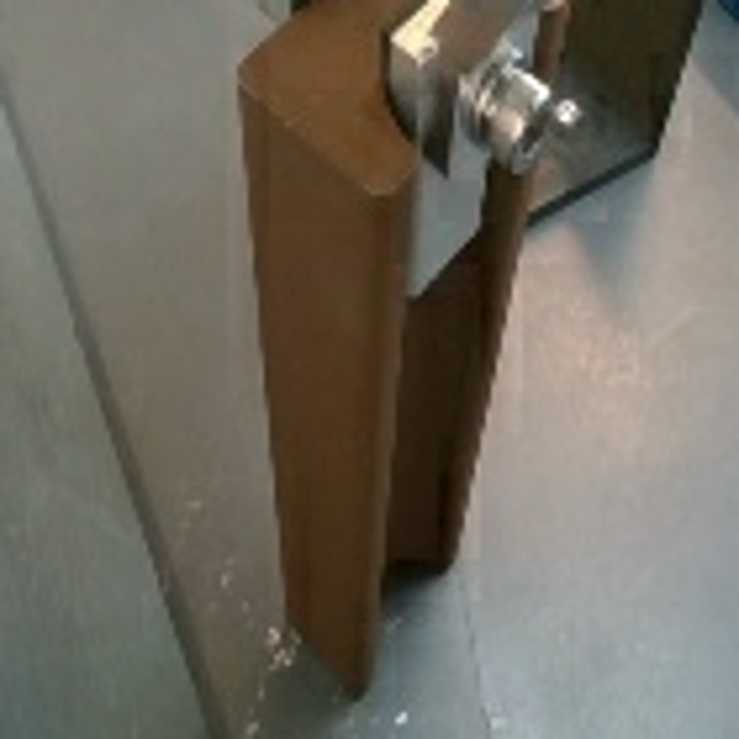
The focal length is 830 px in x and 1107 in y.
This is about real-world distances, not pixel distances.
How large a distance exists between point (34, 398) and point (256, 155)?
0.450ft

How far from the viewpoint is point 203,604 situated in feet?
0.786

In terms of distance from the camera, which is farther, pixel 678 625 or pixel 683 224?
pixel 683 224

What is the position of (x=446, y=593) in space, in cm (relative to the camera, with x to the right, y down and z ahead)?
(2.2, 4.9, 24.4)

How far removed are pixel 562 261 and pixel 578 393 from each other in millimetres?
44

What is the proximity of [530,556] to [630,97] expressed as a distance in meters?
0.150

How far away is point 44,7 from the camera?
36.1 cm

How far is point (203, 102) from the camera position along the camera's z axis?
13.22 inches

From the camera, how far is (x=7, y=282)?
25.6 cm

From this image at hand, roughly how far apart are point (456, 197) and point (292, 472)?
0.068 m

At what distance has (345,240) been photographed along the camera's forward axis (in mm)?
124

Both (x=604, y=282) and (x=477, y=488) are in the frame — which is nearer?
(x=477, y=488)

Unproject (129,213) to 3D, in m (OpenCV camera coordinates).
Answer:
(-0.091, -0.044, 0.307)

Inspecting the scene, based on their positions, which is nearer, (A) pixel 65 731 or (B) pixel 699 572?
(A) pixel 65 731

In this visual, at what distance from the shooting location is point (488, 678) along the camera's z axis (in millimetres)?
233

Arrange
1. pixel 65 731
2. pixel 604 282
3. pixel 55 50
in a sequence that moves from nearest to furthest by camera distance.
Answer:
pixel 65 731 < pixel 604 282 < pixel 55 50

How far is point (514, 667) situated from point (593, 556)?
0.037 meters

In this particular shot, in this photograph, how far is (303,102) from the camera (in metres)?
0.120

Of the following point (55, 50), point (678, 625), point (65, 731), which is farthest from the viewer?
point (55, 50)

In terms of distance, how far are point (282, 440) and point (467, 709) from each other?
0.093 metres

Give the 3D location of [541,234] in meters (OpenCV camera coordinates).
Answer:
(0.064, -0.038, 0.309)

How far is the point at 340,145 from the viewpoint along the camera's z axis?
117 mm

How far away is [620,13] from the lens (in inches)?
12.33
